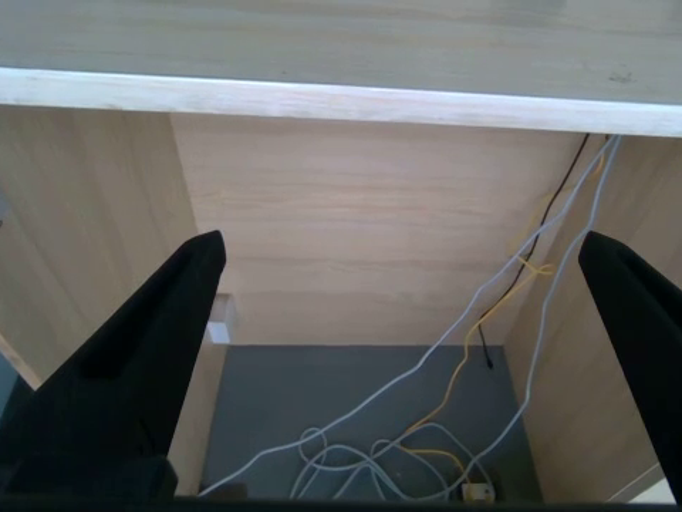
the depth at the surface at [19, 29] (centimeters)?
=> roughly 26.9 cm
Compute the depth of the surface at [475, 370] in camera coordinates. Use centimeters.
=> roughly 116.4 cm
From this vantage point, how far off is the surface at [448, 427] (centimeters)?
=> roughly 107.8 cm
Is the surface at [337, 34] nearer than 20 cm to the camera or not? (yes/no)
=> no
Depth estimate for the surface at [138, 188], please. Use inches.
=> roughly 25.2 in
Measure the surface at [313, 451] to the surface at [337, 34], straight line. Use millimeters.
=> roughly 959 mm
